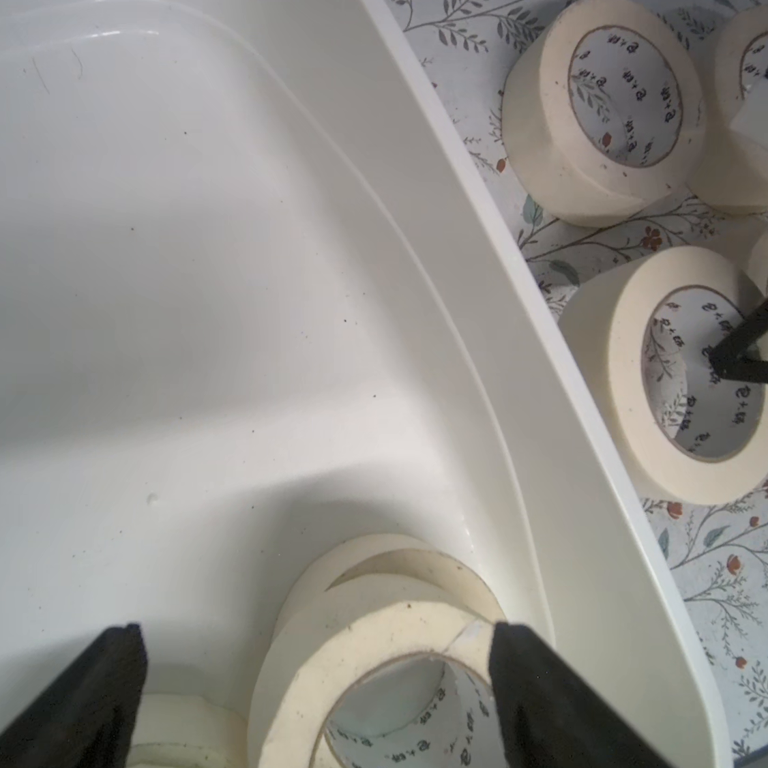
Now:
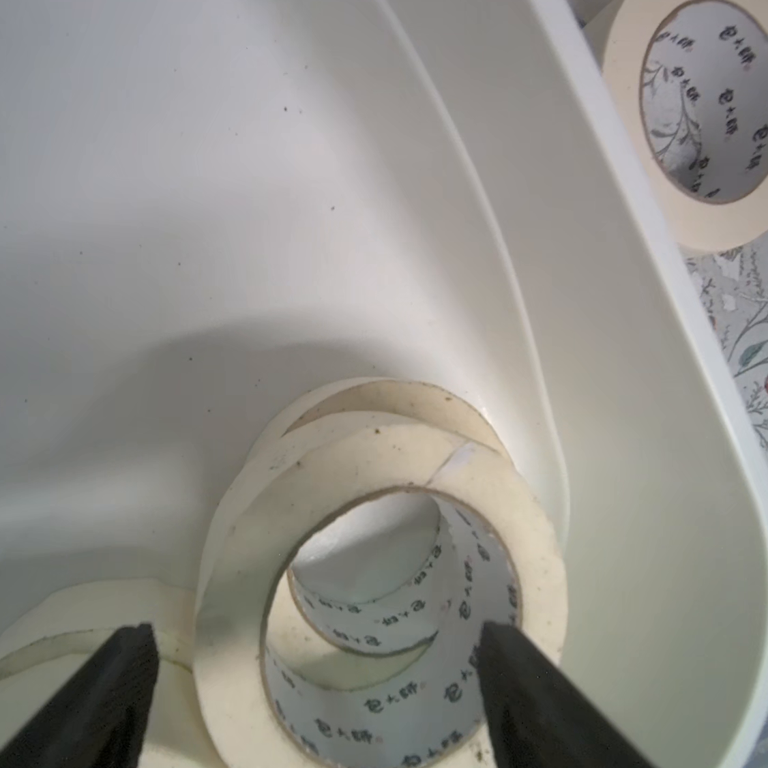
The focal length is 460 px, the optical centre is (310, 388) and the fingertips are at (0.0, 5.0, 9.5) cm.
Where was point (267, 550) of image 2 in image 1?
[320, 697]
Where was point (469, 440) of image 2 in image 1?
[478, 617]
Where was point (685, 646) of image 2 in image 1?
out of view
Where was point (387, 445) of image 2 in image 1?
[416, 618]
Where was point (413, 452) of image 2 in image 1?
[435, 625]
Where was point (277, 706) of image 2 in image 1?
out of view
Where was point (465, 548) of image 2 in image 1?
[468, 701]
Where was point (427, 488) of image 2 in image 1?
[444, 654]
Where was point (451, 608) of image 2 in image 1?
[454, 752]
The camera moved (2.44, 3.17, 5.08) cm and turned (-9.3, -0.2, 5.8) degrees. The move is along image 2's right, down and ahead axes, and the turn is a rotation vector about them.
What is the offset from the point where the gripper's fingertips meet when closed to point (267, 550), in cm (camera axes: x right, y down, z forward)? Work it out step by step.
Same point in image 1: (320, 697)
Lens distortion: small
Corrected for the turn = (320, 697) rotated by (9.3, 0.2, -5.8) degrees = (346, 596)
Parallax in x = 346 − 267 = 79 px
Pixels from centre = 346 − 310 = 36 px
Depth = (focal length × move right − pixels from centre × move ahead) ÷ parallax = (460 × 2.44 − 36 × 5.08) ÷ 79 = (1122.4 − 182.88) ÷ 79 = 939.52 ÷ 79 = 11.9 cm
Right of the camera ≈ -1.1 cm
Down from the camera ≈ 3.9 cm
Offset = (right, down, depth) − fingertips = (-1.1, 3.9, 11.9) − (0.0, 5.0, 9.5) = (-1.1, -1.1, 2.4) cm
Between the fingers? no
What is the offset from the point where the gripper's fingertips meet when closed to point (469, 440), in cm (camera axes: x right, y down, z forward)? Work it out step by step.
Same point in image 1: (478, 617)
Lens distortion: small, but non-square pixels can throw off triangulation
Estimated depth ≈ 13.5 cm
Right of the camera = (x − centre x) × depth ÷ focal length = (469 − 310) × 13.5 ÷ 460 = 4.7 cm
Down from the camera = (y − centre y) × depth ÷ focal length = (440 − 388) × 13.5 ÷ 460 = 1.5 cm
Offset = (right, down, depth) − fingertips = (4.7, 1.5, 13.5) − (0.0, 5.0, 9.5) = (4.7, -3.5, 4.0) cm
Between the fingers? no
